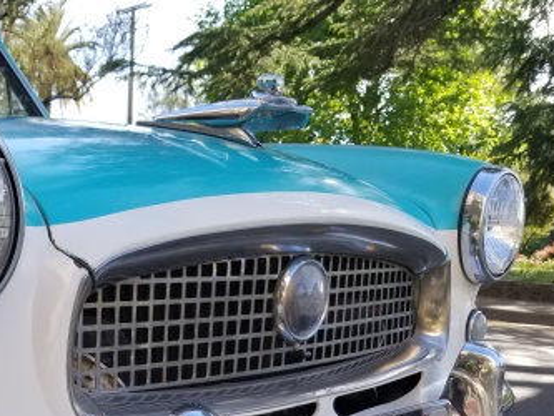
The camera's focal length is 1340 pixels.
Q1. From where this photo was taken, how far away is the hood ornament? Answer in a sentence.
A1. Along the camera's viewing axis, the hood ornament is 1.92 metres out.

